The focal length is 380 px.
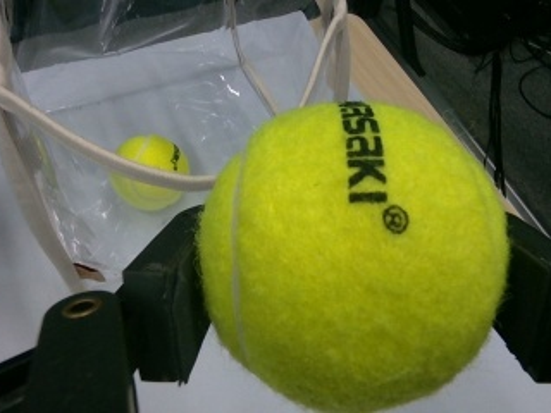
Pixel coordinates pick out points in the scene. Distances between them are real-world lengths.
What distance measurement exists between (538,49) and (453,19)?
398mm

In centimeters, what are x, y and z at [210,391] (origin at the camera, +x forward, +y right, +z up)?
(30.2, -5.0, -14.7)

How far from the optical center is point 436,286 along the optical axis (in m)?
0.059

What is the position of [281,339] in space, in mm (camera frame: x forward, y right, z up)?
(63, 1, -22)

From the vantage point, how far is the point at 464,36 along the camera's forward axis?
1450 millimetres

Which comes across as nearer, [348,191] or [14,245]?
[348,191]

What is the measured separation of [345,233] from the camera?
0.199 ft

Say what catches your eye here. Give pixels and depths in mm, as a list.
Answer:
- held tennis ball (352, 250): 60 mm

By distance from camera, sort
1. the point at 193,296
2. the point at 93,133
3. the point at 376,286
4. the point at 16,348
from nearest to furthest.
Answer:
the point at 376,286, the point at 193,296, the point at 16,348, the point at 93,133

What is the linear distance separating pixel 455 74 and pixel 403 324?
1.602 m

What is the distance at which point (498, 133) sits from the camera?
1.267 metres

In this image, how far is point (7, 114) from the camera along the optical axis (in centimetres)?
17.4

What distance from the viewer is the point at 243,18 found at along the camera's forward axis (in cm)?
48.6

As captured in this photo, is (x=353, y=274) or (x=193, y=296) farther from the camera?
(x=193, y=296)

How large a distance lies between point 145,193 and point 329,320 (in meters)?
0.292

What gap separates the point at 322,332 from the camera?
0.060 metres

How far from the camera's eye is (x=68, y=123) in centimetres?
41.1
